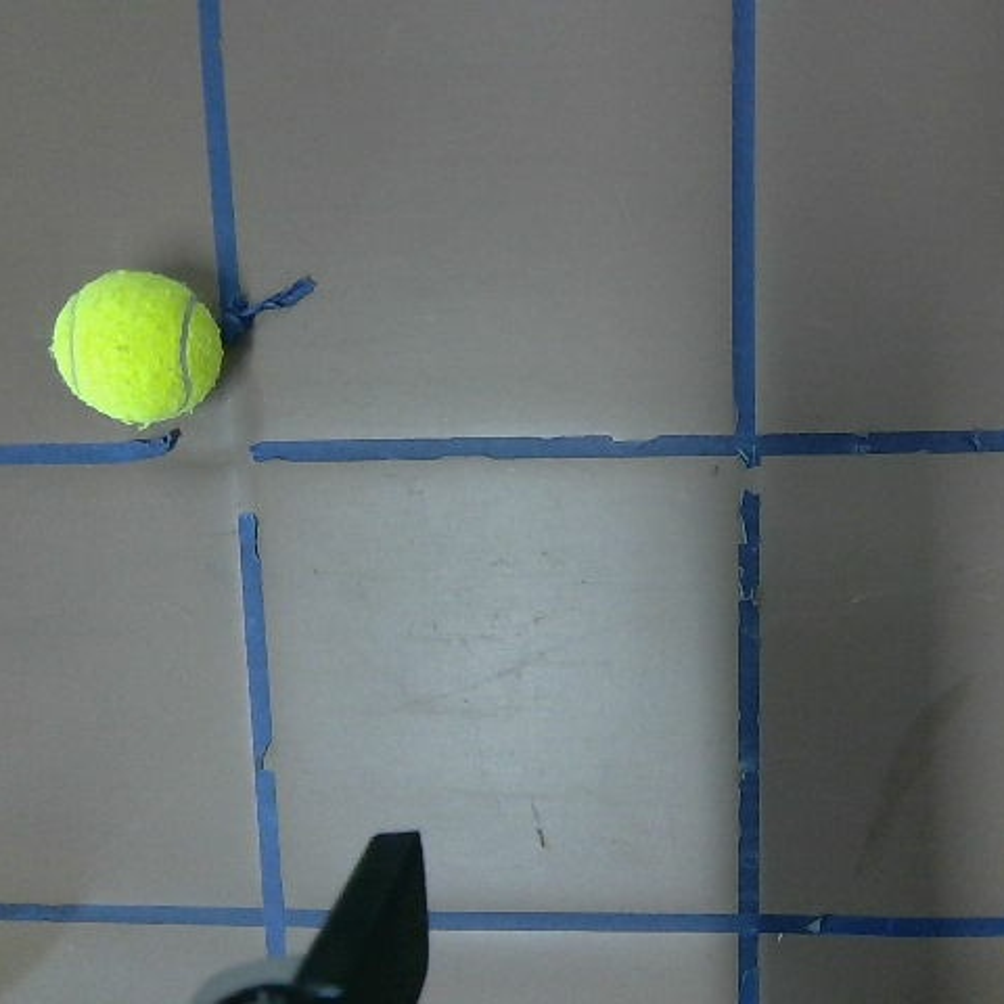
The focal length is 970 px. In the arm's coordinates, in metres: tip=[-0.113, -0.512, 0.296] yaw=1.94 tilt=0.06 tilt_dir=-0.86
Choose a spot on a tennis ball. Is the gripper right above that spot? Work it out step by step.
Tennis ball: pixel (137, 346)
Going straight down, the gripper lands at: (697, 547)
Error right in the picture ≈ -0.233 m
Error up in the picture ≈ 0.097 m
Picture right, in the arm's axes = (cos(yaw), sin(yaw)) = (cos(1.94), sin(1.94)) = (-0.361, 0.933)
Picture up, in the arm's axes = (-sin(yaw), cos(yaw)) = (-0.933, -0.361)
Move = error right × picture right + error up × picture up = -0.233 × (-0.361, 0.933) + 0.097 × (-0.933, -0.361) = (-0.006, -0.252) m
Goal = tip + move = (-0.113, -0.512) + (-0.006, -0.252) = (-0.119, -0.764) m
Distance to move = √((-0.006)² + (-0.252)²) = 0.252 m
Lined up (within 0.02 m)? 0.252 ≥ 0.02, so no
